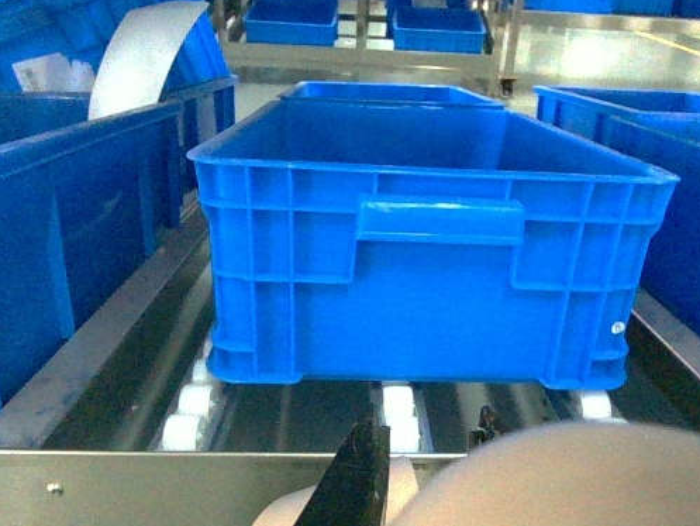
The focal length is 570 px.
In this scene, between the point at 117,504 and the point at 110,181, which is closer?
the point at 117,504

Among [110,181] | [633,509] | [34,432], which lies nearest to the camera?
[633,509]

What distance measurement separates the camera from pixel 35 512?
1.159ft

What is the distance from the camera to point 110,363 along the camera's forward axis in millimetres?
430

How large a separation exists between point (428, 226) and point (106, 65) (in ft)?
1.453

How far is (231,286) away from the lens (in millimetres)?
389

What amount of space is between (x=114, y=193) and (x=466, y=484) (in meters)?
0.538

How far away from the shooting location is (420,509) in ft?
0.227

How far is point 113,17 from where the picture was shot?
2.780 feet

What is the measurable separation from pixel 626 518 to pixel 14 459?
36.7cm

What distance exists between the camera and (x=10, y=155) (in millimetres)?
371

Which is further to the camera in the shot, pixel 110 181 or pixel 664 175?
pixel 110 181

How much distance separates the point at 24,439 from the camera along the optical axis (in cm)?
34.5

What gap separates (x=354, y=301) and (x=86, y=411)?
0.196 meters

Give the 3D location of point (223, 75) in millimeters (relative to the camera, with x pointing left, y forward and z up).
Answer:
(204, 945, 305)

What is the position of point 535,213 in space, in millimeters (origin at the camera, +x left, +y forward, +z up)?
(-118, 354, 31)

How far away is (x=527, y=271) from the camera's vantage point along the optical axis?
0.380 meters

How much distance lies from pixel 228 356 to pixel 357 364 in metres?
0.093

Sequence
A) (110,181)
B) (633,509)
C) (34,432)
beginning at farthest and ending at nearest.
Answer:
1. (110,181)
2. (34,432)
3. (633,509)

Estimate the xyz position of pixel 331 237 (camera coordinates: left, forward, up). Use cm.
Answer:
(1.1, 36.8, 1.6)

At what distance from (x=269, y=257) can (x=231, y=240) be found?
0.087ft

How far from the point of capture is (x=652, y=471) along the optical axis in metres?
0.064
